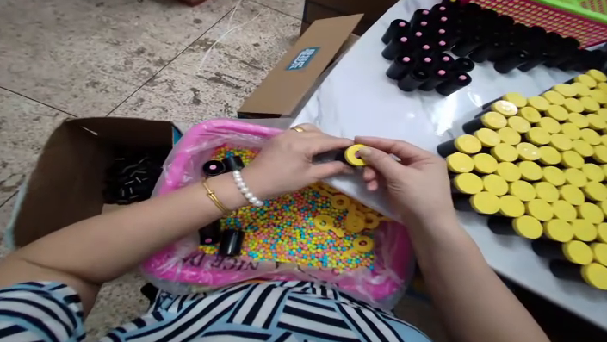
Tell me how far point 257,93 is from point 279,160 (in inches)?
19.39

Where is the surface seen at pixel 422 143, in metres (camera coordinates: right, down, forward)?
(0.163, -0.052, 0.381)

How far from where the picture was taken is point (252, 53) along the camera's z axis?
3.706 feet

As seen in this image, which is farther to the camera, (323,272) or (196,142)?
(323,272)

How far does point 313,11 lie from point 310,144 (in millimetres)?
985

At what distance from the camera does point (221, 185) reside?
0.29m

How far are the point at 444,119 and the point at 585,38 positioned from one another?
352 millimetres

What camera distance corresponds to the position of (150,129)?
1.09 meters

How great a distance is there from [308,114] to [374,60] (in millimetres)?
167

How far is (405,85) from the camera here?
1.266 feet

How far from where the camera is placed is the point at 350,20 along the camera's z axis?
0.74 metres

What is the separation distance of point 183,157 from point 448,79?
0.39m

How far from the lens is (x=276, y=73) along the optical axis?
71.1 cm

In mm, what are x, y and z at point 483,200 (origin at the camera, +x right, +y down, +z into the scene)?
(205, 41, 330)

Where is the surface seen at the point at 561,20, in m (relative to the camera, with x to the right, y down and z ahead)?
(0.424, -0.328, 0.420)

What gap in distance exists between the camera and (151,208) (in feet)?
0.92

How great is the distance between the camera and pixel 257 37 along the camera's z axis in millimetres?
1167

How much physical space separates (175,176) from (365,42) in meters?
0.38

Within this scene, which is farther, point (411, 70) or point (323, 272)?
point (323, 272)

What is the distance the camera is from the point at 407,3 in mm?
451

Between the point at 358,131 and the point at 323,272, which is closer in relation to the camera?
the point at 358,131
